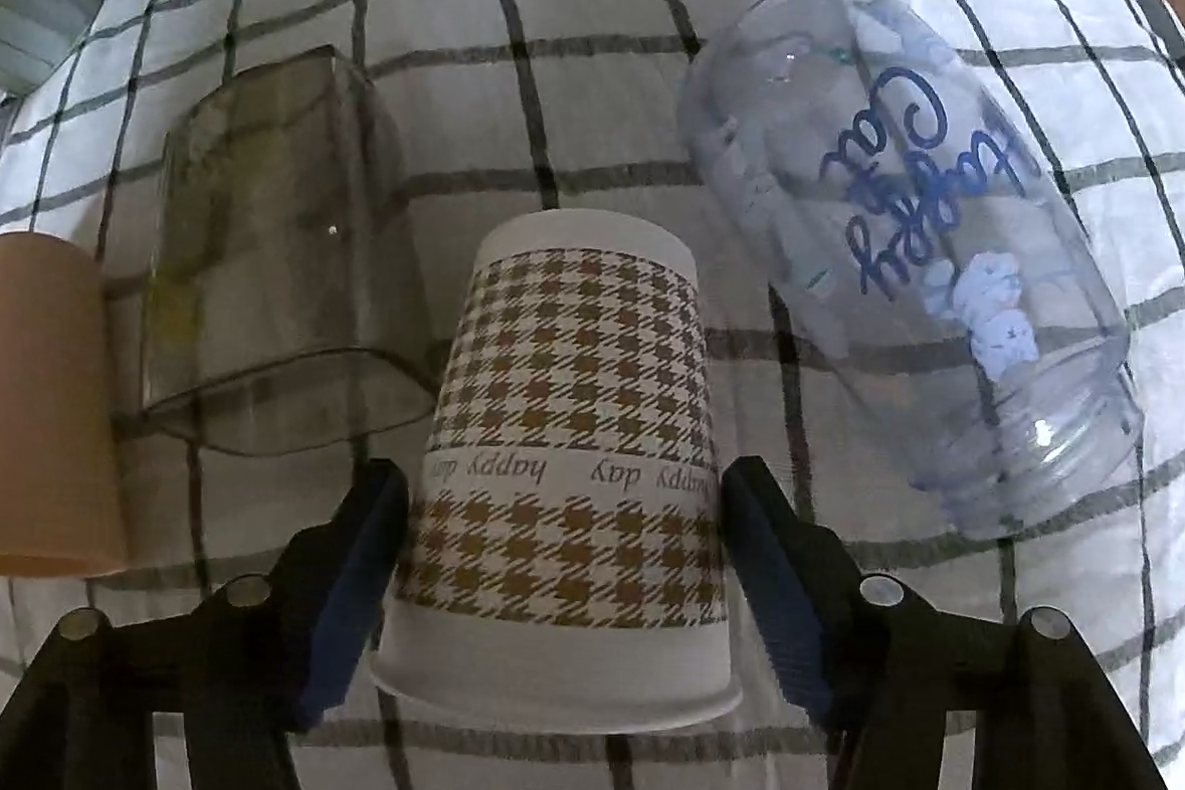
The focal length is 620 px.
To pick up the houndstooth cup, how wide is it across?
Something like 5.3cm.

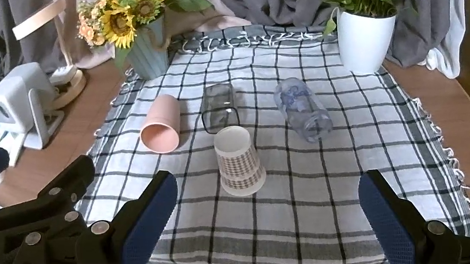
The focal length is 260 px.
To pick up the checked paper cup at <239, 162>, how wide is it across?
Something like 5.8cm.

